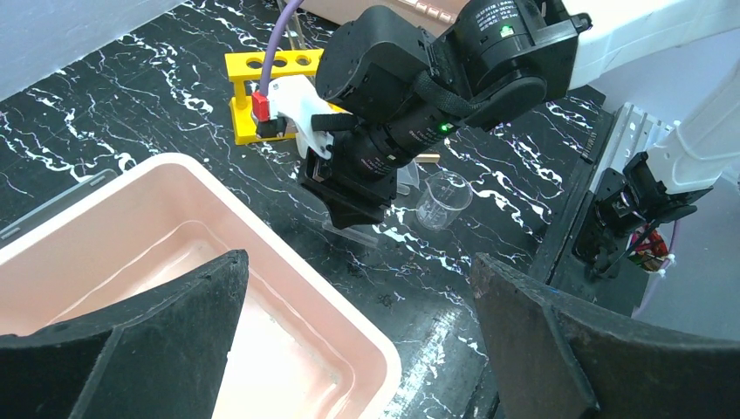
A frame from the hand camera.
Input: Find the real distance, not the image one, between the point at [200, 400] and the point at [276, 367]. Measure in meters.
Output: 0.322m
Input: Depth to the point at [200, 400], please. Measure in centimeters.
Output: 10.7cm
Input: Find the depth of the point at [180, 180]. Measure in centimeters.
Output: 35.2cm
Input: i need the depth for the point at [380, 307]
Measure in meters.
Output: 0.461m
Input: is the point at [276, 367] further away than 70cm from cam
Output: no
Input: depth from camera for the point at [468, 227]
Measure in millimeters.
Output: 538mm
